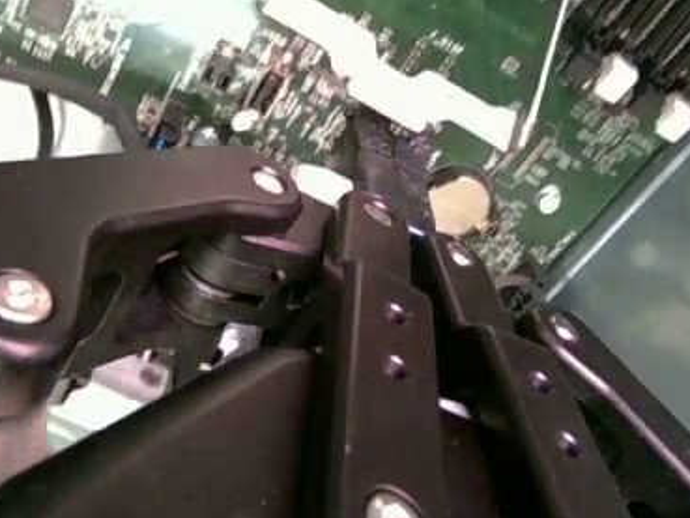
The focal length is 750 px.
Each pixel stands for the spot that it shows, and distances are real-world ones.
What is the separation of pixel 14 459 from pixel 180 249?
0.04 m

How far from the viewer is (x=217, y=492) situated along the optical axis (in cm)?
6.6

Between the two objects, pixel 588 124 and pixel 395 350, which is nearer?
pixel 395 350

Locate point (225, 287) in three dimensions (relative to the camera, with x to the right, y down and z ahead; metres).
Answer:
(-0.018, 0.004, 0.110)

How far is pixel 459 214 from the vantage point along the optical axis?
0.22 metres

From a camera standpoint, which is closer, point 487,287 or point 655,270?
point 487,287

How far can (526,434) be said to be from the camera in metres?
0.09

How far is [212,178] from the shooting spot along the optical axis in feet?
0.35

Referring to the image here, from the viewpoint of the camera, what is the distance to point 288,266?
11.4cm

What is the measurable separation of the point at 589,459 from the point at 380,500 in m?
0.03

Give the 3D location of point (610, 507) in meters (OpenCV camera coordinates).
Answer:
(0.028, 0.026, 0.080)

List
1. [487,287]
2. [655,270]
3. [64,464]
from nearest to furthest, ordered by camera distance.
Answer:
1. [64,464]
2. [487,287]
3. [655,270]

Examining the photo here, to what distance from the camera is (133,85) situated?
0.648ft

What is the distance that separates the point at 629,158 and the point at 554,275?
42mm

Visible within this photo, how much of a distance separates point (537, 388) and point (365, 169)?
0.06 m

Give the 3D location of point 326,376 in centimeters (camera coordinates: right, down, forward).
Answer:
(-0.2, 1.3, 8.2)

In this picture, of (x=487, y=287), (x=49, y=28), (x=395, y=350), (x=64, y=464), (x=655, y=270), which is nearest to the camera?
(x=64, y=464)

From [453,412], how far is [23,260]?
0.06 metres

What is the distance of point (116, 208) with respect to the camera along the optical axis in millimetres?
89

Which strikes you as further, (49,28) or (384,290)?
(49,28)

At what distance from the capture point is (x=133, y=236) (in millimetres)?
90

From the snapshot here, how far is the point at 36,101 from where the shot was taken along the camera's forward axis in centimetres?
20.1

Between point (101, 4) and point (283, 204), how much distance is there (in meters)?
0.11
